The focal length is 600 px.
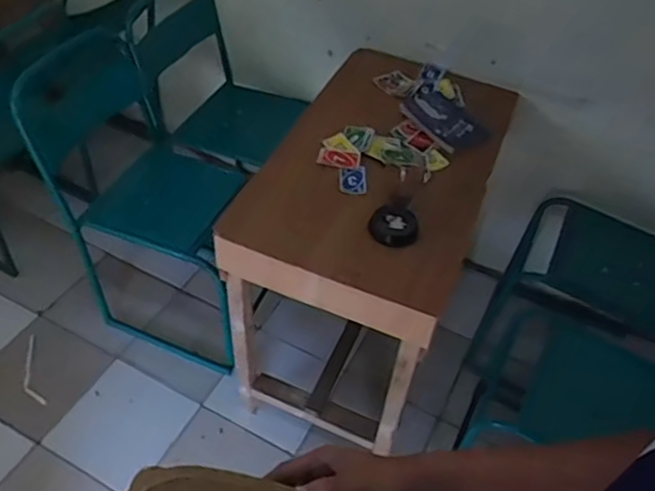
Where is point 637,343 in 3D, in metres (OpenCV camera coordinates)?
(0.867, 0.273, 1.692)

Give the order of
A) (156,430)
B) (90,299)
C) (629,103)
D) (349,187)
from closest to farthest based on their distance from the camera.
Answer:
(349,187), (629,103), (156,430), (90,299)

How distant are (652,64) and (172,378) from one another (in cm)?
142.4

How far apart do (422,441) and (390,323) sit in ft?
2.201

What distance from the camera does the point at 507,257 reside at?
1.926 m

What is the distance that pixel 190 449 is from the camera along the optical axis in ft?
5.089

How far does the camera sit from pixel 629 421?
1.379 metres

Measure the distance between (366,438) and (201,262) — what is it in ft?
1.939

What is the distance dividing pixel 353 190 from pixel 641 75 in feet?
2.323

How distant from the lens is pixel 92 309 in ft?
5.810

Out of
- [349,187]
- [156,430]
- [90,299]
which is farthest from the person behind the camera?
[90,299]

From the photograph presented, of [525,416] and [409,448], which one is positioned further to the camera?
[409,448]

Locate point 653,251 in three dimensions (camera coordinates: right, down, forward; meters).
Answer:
(0.858, 0.017, 1.588)

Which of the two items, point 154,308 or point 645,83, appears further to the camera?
point 154,308

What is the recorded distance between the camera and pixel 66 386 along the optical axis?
5.419 ft

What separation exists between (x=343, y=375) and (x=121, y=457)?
618 mm

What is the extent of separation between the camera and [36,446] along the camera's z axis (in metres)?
1.555

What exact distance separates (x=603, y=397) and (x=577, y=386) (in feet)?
0.195

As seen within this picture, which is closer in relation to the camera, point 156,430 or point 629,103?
point 629,103

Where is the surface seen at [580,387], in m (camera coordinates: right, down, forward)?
(0.592, 0.332, 1.417)

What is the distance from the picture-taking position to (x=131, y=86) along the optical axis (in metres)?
1.645

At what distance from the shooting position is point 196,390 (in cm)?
166.9

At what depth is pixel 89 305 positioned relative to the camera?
178.9cm
